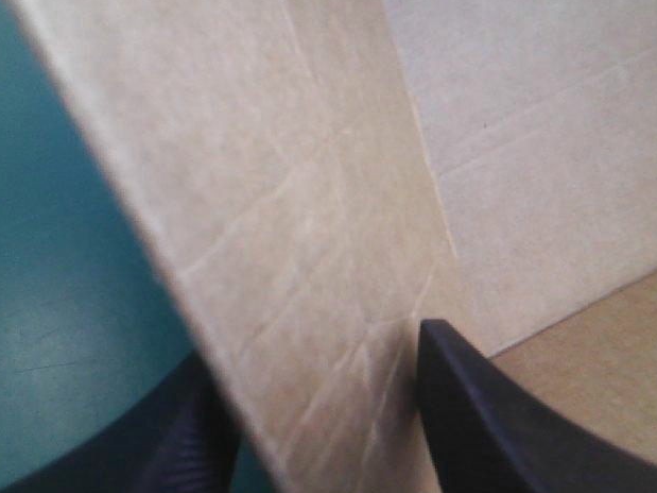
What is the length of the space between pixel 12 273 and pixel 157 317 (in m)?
0.062

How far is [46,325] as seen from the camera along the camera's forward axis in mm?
225

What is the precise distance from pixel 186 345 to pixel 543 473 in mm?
192

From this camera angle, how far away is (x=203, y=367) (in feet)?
0.319

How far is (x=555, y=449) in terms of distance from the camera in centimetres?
6.9

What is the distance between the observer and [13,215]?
0.717ft

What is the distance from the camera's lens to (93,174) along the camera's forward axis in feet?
0.723

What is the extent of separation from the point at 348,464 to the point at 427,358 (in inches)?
1.01

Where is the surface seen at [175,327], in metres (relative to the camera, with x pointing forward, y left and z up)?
(0.232, 0.067, -0.036)

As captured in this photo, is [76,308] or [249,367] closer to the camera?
[249,367]

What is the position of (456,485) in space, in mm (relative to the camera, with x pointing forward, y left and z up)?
(95, -22, -42)

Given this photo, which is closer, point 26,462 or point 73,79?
point 73,79

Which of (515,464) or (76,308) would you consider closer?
(515,464)

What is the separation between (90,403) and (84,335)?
3.0 cm

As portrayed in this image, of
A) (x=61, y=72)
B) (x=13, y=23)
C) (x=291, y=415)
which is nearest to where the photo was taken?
(x=61, y=72)

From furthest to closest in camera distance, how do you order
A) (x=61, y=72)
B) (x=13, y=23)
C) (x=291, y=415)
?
(x=13, y=23) > (x=291, y=415) > (x=61, y=72)

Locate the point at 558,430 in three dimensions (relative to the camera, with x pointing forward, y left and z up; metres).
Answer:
(0.074, -0.032, -0.025)

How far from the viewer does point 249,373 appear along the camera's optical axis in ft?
0.257

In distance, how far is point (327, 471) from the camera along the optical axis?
9.2cm

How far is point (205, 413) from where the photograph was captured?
0.299 ft

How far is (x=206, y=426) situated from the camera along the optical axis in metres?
0.092

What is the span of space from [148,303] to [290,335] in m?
0.158

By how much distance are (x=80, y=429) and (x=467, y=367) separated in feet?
0.655
